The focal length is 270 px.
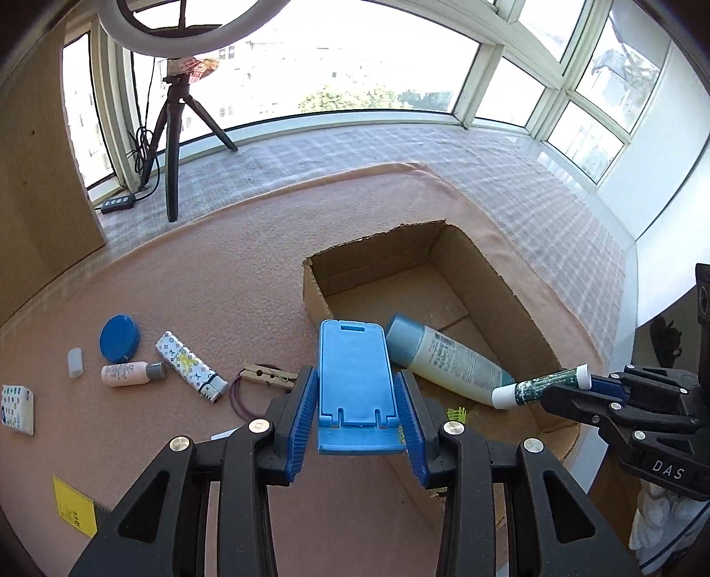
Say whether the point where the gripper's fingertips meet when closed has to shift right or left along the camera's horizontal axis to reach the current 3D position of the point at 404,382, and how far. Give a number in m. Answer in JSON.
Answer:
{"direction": "right", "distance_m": 0.020}

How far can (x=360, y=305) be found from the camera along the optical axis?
10.57 inches

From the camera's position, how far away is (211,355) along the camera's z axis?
217 millimetres

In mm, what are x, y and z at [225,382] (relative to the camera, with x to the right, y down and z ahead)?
(-110, 66, 202)

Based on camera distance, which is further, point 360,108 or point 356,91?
point 360,108

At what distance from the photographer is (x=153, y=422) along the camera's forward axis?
0.172 meters

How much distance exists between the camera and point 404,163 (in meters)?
0.440

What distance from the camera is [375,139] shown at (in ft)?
1.638

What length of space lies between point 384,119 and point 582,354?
2.091 feet

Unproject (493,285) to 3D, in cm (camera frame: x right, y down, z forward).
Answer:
(13.8, -1.8, 25.3)

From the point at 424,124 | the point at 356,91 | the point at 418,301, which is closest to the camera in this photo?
the point at 418,301

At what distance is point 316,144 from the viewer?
44.2cm

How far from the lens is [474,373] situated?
219 mm

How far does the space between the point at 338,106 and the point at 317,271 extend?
0.493 meters

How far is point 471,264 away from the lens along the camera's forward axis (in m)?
0.269

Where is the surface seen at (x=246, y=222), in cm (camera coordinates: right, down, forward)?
(-13.5, -9.8, 30.5)

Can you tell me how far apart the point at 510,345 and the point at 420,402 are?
0.207 metres

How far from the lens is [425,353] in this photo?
0.219 m

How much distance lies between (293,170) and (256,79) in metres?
0.221

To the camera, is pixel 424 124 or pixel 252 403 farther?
pixel 424 124

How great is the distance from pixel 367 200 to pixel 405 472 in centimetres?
33.2

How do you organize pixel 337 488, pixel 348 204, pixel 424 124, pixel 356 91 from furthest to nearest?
pixel 424 124
pixel 356 91
pixel 348 204
pixel 337 488

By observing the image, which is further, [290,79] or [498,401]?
[290,79]

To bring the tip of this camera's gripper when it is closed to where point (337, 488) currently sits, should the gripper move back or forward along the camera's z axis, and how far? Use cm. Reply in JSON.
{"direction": "forward", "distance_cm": 5.0}

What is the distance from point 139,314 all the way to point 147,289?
3.1 cm

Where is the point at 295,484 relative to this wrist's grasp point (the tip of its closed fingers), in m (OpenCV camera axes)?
(-0.048, 0.109, 0.046)

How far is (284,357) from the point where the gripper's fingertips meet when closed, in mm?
120
